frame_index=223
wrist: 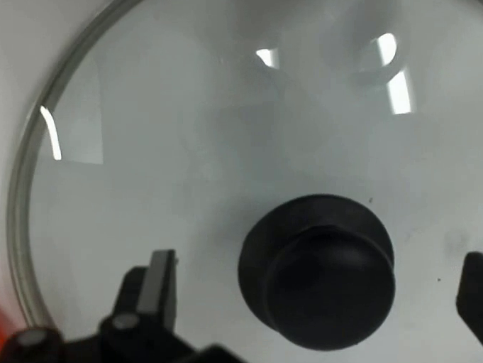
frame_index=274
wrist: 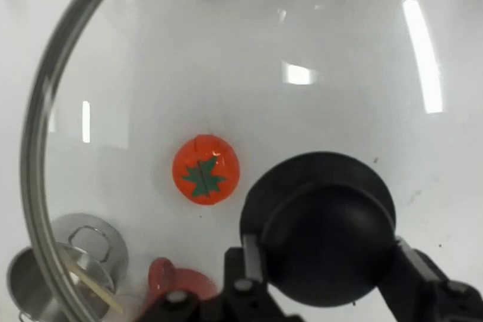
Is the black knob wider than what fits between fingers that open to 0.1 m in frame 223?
No

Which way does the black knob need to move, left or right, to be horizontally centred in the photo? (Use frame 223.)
Left

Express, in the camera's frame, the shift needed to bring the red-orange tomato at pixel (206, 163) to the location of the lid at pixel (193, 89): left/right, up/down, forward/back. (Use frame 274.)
Left by 0.012 m, then up by 0.067 m, then forward by 0.008 m

